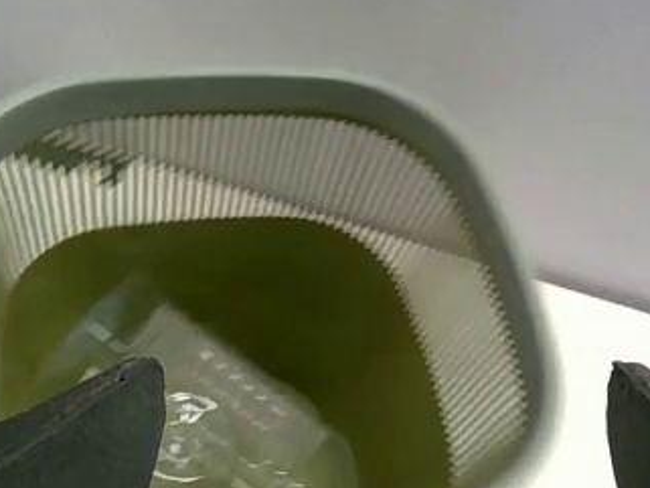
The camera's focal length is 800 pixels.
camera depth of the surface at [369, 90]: 423 mm.
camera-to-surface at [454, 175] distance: 417 mm.
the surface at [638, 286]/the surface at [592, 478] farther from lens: The surface at [638, 286].
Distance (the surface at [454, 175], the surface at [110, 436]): 314 mm.
